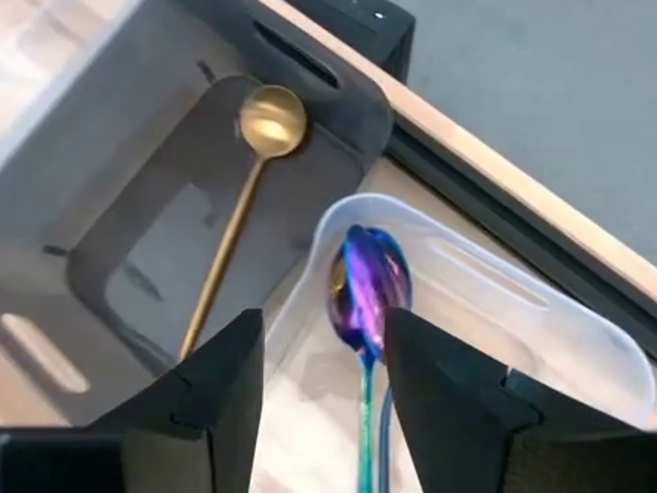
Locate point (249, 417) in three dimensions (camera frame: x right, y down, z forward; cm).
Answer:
(-1.3, 2.9, 8.0)

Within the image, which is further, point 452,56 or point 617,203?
point 452,56

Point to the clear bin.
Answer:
[588, 345]

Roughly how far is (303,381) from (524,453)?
228 mm

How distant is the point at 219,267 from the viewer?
287 millimetres

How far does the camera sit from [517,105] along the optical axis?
1188mm

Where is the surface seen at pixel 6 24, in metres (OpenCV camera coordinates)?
(-0.239, -0.165, 0.333)

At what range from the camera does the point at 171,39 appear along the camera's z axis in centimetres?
25.7

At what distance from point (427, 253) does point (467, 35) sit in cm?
112.9

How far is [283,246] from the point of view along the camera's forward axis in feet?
0.943

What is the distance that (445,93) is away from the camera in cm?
120.0

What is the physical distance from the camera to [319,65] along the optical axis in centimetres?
23.2

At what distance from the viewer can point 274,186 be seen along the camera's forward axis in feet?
0.962

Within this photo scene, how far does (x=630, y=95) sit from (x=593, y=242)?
112.9 cm

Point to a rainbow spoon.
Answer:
[367, 306]

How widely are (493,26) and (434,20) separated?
14.2cm

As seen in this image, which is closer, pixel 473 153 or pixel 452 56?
pixel 473 153

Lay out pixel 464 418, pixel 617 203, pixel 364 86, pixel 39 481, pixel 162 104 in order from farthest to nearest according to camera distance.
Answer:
pixel 617 203
pixel 162 104
pixel 364 86
pixel 464 418
pixel 39 481

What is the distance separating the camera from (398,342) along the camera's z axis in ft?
0.317
